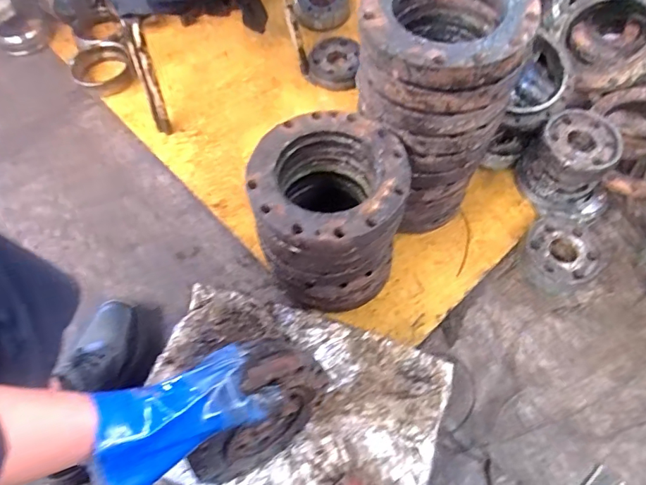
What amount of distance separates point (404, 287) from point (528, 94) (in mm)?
428

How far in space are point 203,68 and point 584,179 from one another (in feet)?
2.639

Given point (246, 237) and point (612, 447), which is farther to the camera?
point (246, 237)

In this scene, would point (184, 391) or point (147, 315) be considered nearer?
point (184, 391)

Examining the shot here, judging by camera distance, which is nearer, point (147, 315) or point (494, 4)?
point (494, 4)

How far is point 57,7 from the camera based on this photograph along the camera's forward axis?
1052 mm

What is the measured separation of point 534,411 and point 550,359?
0.282ft

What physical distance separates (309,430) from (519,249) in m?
0.463

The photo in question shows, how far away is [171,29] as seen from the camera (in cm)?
105.8

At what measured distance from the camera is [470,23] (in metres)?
0.585

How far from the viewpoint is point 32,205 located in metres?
0.858

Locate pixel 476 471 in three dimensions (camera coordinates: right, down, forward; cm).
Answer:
(21.5, 32.0, 62.7)

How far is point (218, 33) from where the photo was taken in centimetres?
105.2

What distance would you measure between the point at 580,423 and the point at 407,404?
252 mm

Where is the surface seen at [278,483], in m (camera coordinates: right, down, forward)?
(-0.061, 0.330, 0.615)

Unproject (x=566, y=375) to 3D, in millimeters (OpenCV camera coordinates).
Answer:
(373, 203, 684)

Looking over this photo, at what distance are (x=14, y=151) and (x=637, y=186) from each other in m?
1.187

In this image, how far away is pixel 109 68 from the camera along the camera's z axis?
104.6cm

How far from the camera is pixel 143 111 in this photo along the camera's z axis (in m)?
0.923

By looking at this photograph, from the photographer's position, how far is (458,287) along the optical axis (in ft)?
2.459

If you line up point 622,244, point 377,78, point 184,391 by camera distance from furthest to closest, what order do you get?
1. point 622,244
2. point 377,78
3. point 184,391

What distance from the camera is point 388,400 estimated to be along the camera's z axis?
0.663m

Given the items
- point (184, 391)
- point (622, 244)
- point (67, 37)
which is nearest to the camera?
point (184, 391)
